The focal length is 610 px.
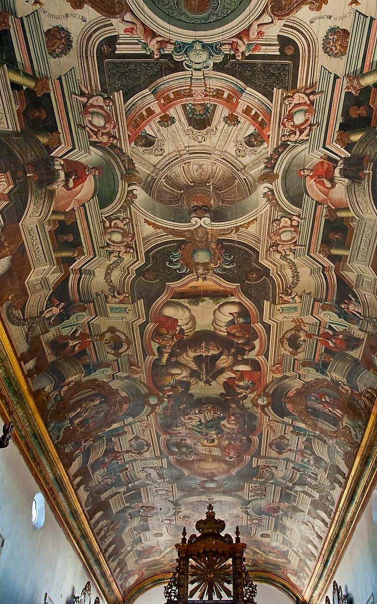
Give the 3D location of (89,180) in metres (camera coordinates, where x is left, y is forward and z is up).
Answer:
(1.66, 10.23, 2.04)

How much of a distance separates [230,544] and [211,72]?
1295 centimetres

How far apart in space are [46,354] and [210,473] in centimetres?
910

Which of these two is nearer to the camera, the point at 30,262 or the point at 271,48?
the point at 271,48

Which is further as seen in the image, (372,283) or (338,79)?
(372,283)

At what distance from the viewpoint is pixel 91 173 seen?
10142 millimetres

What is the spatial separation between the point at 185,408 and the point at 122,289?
207 inches

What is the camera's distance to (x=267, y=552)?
25.4m

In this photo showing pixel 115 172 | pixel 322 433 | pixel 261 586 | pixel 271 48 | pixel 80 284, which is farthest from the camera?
pixel 261 586

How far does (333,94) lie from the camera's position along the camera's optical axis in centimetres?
898

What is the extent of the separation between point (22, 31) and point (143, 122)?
86.9 inches

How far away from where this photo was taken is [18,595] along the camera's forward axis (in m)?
14.1

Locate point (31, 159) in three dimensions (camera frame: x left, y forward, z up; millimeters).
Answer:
(2470, 9615, 2239)

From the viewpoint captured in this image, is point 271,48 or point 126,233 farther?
point 126,233

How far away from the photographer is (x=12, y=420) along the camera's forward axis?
1305 centimetres

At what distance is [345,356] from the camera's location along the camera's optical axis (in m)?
13.7

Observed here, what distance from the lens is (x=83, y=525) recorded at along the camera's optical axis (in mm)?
19674

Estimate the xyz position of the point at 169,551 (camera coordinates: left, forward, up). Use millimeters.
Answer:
(814, 25957, -10527)

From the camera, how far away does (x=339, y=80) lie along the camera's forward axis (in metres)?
8.81

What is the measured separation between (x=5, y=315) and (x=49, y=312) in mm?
1104

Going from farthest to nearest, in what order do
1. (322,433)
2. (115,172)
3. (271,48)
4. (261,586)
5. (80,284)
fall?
(261,586) → (322,433) → (80,284) → (115,172) → (271,48)

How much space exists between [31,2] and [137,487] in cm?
1626

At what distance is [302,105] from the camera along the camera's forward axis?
923 cm
